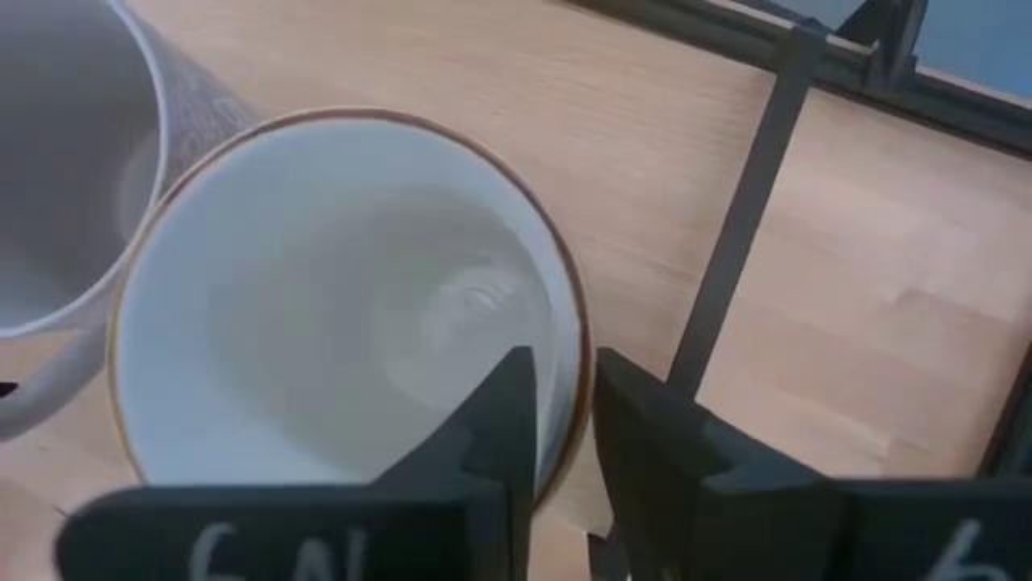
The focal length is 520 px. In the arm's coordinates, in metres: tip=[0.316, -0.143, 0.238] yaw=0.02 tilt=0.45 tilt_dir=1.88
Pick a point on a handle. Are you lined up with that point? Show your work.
Handle: pixel (49, 389)
Going straight down, the gripper lands at: (582, 343)
Error right in the image ~ -0.172 m
Error up in the image ~ -0.010 m
Image right, in the arm's axes = (cos(yaw), sin(yaw)) = (cos(0.02), sin(0.02)) = (1.000, 0.020)
Image up, in the arm's axes = (-sin(yaw), cos(yaw)) = (-0.020, 1.000)
Move = error right * image right + error up * image up = -0.172 * (1.000, 0.020) + (-0.010) * (-0.020, 1.000) = (-0.172, -0.013) m
Goal = tip + move = (0.316, -0.143) + (-0.172, -0.013) = (0.144, -0.156) m
Distance to move = sqrt((-0.172)**2 + (-0.013)**2) = 0.172 m
Lined up (within 0.02 m)? 0.172 >= 0.02, so no
